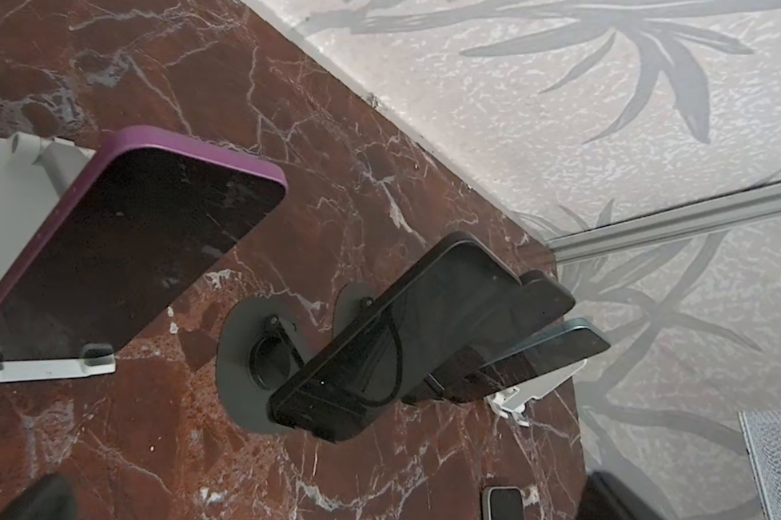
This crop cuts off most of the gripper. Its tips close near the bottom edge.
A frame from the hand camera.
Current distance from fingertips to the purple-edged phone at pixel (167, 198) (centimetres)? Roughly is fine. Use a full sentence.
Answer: The purple-edged phone is located 11cm from the end effector's fingertips.
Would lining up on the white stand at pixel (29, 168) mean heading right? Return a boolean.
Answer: false
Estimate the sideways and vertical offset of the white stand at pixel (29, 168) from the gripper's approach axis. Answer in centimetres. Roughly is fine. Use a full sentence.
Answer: The alignment correction needed for the white stand at pixel (29, 168) in the gripper frame is 15cm left and 2cm down.
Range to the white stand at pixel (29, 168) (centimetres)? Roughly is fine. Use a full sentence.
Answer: Along the camera's viewing axis, the white stand at pixel (29, 168) is 27cm out.
